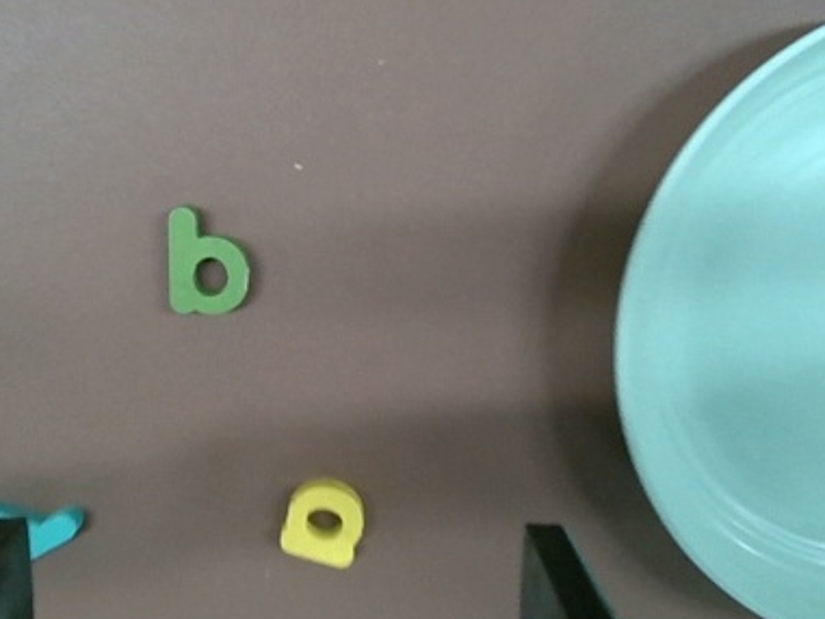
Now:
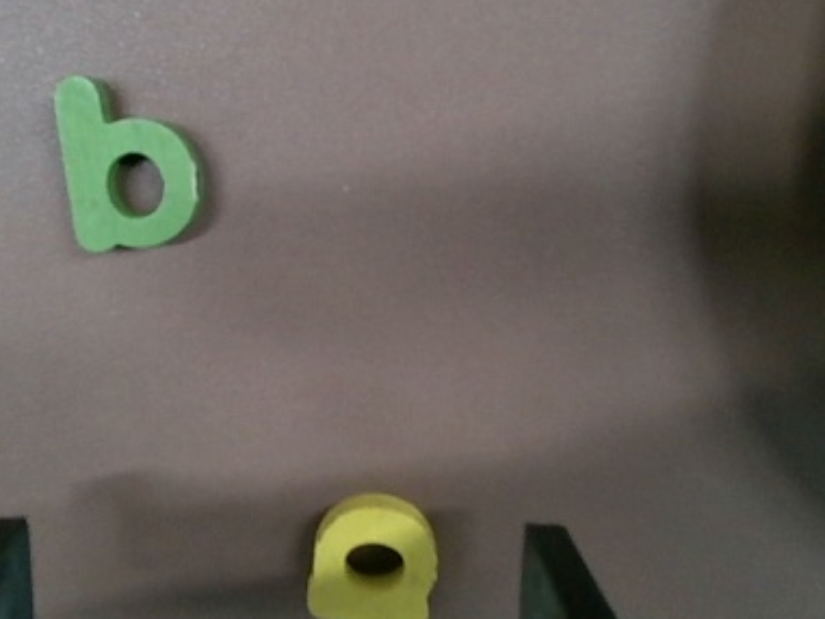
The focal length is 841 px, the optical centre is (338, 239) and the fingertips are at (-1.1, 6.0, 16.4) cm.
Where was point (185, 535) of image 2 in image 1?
[206, 490]
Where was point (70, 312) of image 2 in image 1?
[157, 346]
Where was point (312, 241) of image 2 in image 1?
[314, 320]
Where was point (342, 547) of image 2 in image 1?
[305, 510]
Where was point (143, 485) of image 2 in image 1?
[185, 456]
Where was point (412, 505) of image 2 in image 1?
[352, 488]
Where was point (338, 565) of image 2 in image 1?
[302, 521]
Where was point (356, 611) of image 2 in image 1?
[309, 550]
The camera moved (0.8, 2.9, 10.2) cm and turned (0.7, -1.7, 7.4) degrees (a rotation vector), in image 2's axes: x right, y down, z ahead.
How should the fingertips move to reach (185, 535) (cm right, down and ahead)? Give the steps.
In image 1: (206, 490)
Lens distortion: small
Corrected for the turn = (206, 490) rotated by (-0.7, 1.7, -7.4) degrees = (265, 514)
Disparity in x = 265 - 185 = 80 px
Pixels from centre = 265 - 338 = -73 px
Depth = (focal length * move right - pixels from centre * move ahead) / disparity = (841 * 0.8 - (-73) * 10.2) / 80 = (672.8 - (-744.6)) / 80 = 1417.4 / 80 = 17.7 cm
Right of the camera = (x - centre x) * depth / focal length = (185 - 338) * 17.7 / 841 = -3.2 cm
Down from the camera = (y - centre y) * depth / focal length = (535 - 239) * 17.7 / 841 = 6.2 cm
Offset = (right, down, depth) - fingertips = (-3.2, 6.2, 17.7) - (-1.1, 6.0, 16.4) = (-2.1, 0.2, 1.3) cm
Between the fingers? maybe
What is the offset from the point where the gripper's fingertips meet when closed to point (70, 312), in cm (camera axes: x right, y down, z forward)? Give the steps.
In image 1: (157, 346)
Lens distortion: small
Corrected for the turn = (157, 346) rotated by (-0.7, 1.7, -7.4) degrees = (198, 377)
Disparity in x = 198 - 70 = 128 px
Pixels from centre = 198 - 338 = -140 px
Depth = (focal length * move right - pixels from centre * move ahead) / disparity = (841 * 0.8 - (-140) * 10.2) / 128 = (672.8 - (-1428)) / 128 = 2100.8 / 128 = 16.4 cm
Right of the camera = (x - centre x) * depth / focal length = (70 - 338) * 16.4 / 841 = -5.2 cm
Down from the camera = (y - centre y) * depth / focal length = (312 - 239) * 16.4 / 841 = 1.4 cm
Offset = (right, down, depth) - fingertips = (-5.2, 1.4, 16.4) - (-1.1, 6.0, 16.4) = (-4.1, -4.6, 0.0) cm
Between the fingers? no
